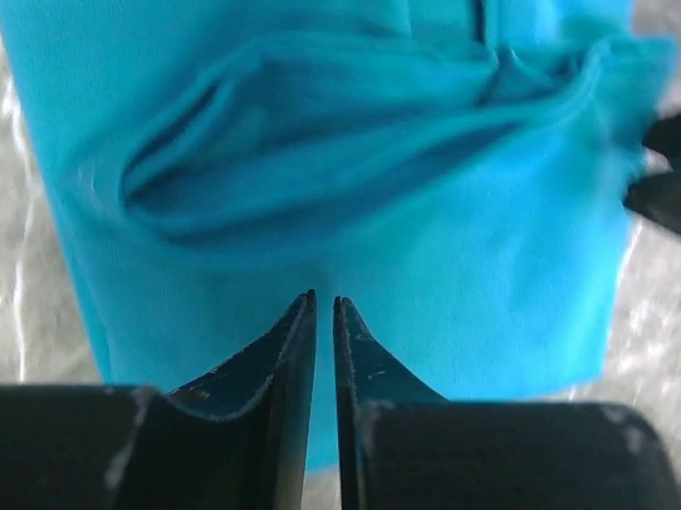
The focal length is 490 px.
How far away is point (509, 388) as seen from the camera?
0.691 ft

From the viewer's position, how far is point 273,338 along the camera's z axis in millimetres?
107

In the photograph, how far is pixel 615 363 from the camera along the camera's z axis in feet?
1.025

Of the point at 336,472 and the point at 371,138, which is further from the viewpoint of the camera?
the point at 371,138

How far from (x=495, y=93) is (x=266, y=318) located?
11.0cm

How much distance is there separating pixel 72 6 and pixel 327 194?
8.4cm

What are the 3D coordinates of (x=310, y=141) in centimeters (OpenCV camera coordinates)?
(-0.9, -3.6, 15.4)

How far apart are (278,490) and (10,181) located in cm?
12.0

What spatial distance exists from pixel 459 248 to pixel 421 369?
0.163 feet

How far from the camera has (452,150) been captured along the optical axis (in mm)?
168

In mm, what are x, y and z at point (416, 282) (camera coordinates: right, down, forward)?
(28, 10, 183)

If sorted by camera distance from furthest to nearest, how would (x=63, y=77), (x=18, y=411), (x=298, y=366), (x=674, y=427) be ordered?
(x=674, y=427) > (x=63, y=77) > (x=298, y=366) > (x=18, y=411)

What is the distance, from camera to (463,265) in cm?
18.9

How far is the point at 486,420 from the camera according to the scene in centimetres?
3.3

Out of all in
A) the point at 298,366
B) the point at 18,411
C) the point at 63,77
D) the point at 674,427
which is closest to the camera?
the point at 18,411

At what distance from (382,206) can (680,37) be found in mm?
193

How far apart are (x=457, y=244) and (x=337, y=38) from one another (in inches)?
3.37

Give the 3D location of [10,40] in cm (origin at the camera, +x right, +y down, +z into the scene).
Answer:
(-8.1, -5.3, 11.9)

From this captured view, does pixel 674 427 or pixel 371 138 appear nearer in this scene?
pixel 371 138

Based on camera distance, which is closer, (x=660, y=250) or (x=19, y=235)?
(x=19, y=235)

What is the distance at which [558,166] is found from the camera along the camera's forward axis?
19.3 cm

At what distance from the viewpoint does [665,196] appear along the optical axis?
14.0 centimetres

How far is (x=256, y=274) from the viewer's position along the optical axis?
159mm
